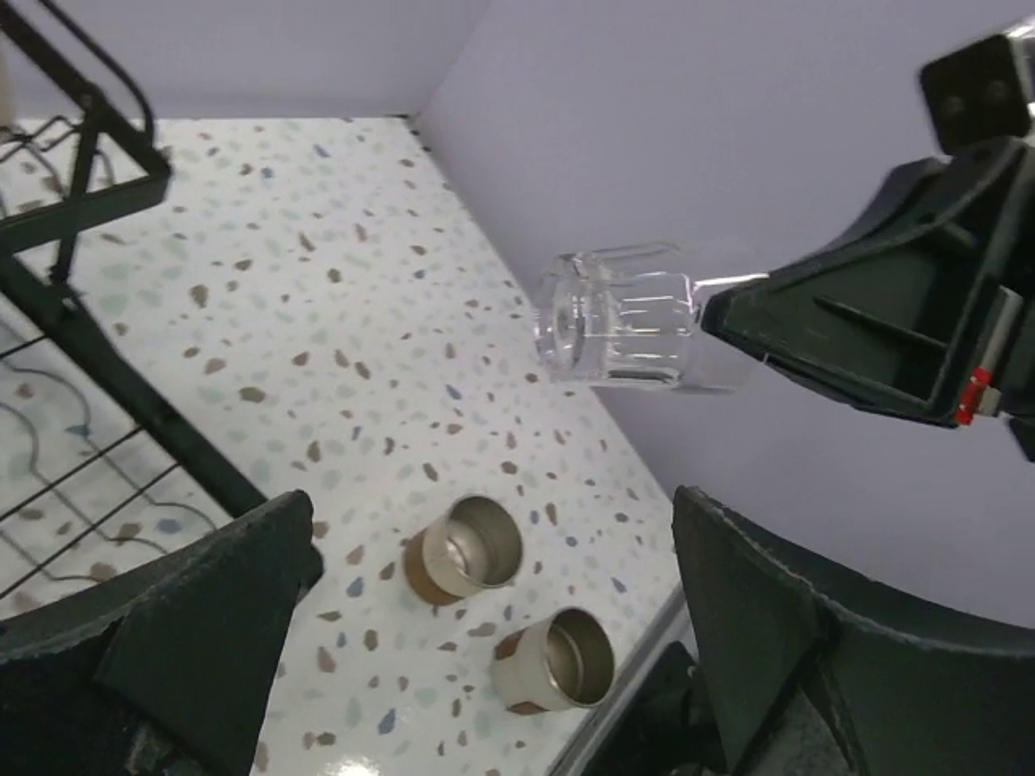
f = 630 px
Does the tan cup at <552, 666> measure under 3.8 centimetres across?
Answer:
no
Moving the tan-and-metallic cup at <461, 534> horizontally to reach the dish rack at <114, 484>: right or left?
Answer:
left
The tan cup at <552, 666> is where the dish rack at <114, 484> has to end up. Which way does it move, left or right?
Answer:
right
